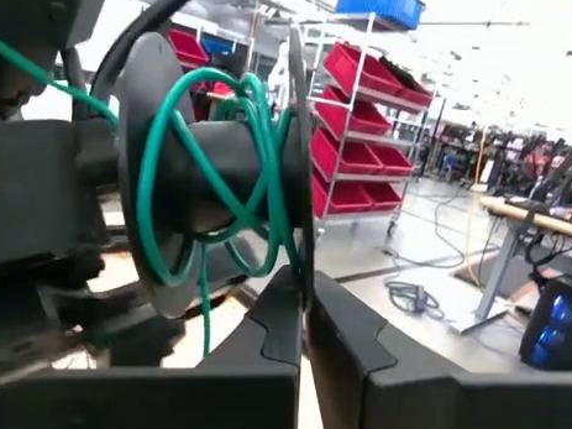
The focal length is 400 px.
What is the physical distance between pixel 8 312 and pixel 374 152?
11.591ft

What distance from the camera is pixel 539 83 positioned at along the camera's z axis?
4943 millimetres

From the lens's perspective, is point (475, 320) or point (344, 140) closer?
point (475, 320)

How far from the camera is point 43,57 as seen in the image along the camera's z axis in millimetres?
128

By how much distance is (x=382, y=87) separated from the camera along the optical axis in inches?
121.41

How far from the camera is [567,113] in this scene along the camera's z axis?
193.04 inches

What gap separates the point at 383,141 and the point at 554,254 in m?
1.604

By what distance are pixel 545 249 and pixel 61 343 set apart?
258.5 centimetres

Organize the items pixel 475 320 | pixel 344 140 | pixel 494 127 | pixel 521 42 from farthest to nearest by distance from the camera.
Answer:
pixel 494 127 > pixel 521 42 > pixel 344 140 > pixel 475 320

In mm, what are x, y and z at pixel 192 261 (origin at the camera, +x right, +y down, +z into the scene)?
(-29, 15, 123)

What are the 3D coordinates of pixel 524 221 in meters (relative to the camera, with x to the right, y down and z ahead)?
(1.176, 0.037, 2.022)

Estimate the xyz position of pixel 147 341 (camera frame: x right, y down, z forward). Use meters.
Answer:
(-0.051, 0.046, 0.143)

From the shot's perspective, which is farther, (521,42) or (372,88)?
(521,42)

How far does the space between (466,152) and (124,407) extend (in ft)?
20.069

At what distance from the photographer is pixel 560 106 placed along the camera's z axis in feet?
16.130

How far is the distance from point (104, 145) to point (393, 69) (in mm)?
3508

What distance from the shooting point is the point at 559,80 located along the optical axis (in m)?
4.845

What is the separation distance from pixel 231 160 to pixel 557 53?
5.922 metres

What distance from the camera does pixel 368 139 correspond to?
3224mm

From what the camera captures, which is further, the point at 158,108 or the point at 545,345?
the point at 545,345

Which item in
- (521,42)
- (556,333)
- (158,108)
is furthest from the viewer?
(521,42)

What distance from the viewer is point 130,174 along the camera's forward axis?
95mm

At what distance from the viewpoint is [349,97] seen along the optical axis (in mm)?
2938
